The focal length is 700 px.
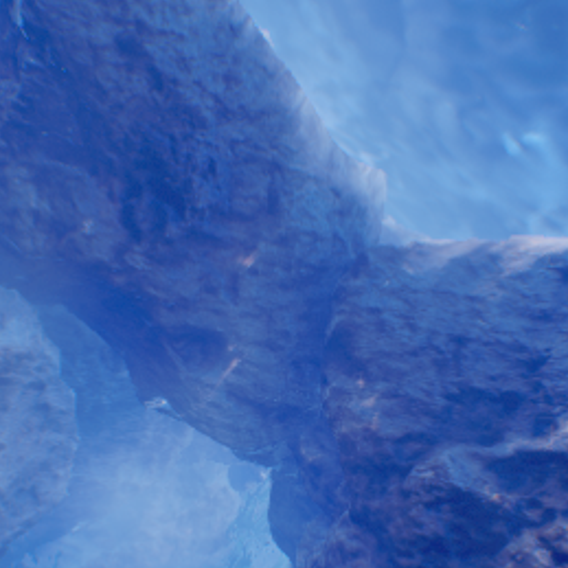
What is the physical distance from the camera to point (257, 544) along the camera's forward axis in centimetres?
1718

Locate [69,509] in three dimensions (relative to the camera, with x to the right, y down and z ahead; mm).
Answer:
(-3816, 4037, 11955)

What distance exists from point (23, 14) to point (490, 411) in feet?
19.6

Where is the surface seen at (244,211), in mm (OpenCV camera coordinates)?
(-424, -717, 7816)

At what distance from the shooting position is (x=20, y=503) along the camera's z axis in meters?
9.00

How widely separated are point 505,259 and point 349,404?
235cm

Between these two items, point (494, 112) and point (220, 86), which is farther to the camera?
point (494, 112)

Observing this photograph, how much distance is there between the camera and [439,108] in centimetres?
1533

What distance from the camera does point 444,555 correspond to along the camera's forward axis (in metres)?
6.28

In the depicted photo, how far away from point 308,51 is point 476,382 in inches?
499

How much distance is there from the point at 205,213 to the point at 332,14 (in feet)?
31.3

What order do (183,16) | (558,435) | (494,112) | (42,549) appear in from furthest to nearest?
(494,112) > (42,549) > (183,16) > (558,435)

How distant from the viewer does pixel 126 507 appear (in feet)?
48.0

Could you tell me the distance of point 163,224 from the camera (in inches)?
301

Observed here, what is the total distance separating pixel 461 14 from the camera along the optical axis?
40.9 ft

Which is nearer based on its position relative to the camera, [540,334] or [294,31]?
[540,334]

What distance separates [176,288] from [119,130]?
1715mm

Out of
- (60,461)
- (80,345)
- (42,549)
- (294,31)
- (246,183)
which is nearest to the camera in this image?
(246,183)

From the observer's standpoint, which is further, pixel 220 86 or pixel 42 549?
pixel 42 549

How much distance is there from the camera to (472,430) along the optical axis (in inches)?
277

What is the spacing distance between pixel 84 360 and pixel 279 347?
3.33 metres

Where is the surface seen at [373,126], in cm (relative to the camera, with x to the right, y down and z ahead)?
(225, -376, 1843)

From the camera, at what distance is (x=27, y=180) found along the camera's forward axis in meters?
7.64
